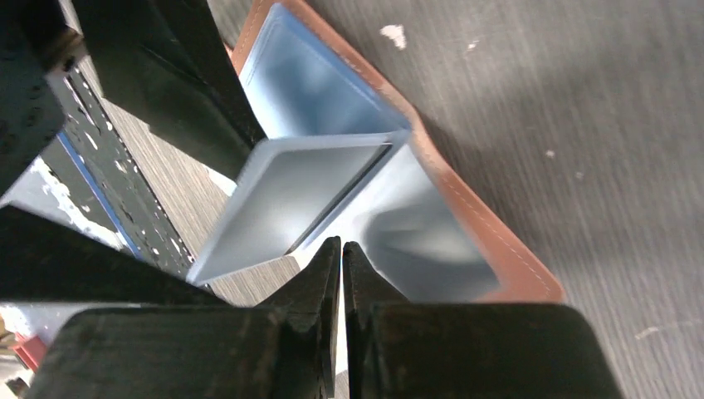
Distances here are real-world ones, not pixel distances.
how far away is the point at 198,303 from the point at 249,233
32 mm.
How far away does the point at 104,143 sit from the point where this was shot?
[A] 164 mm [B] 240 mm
B
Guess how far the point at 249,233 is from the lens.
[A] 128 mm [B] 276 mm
A
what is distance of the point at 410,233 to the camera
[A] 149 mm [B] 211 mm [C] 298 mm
A
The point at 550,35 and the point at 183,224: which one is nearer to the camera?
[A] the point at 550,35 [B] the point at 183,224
A
